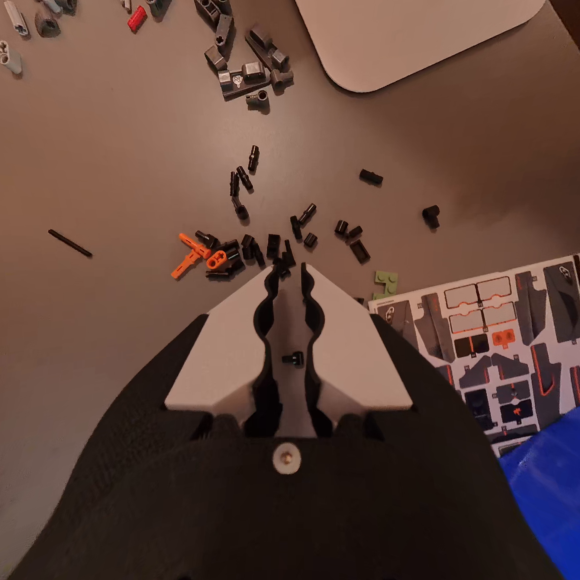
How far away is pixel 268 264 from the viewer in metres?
0.177

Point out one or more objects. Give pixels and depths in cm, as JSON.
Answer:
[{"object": "printed sticker sheet", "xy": [486, 345], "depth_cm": 17.8}]

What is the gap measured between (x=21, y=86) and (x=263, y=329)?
0.248m

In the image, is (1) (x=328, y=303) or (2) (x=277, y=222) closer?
(1) (x=328, y=303)

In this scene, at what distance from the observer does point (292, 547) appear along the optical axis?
39 millimetres

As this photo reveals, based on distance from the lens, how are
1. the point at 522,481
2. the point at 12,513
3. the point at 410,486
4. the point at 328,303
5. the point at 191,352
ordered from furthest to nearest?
the point at 12,513 > the point at 522,481 > the point at 328,303 > the point at 191,352 > the point at 410,486

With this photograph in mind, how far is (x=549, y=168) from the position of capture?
17.6 cm

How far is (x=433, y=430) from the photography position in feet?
0.191

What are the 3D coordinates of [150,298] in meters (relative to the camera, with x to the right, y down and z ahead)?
(-0.101, 0.006, 0.176)

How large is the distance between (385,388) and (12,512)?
0.951 feet

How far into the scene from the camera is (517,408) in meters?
0.180

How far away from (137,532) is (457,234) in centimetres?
21.6

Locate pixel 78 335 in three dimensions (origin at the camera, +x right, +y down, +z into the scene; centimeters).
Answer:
(-15.4, 3.3, 17.6)

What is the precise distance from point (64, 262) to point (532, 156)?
1.134ft

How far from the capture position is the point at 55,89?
0.562ft

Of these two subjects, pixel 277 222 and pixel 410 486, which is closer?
pixel 410 486

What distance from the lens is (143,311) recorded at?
0.580ft

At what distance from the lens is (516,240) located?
0.581 feet
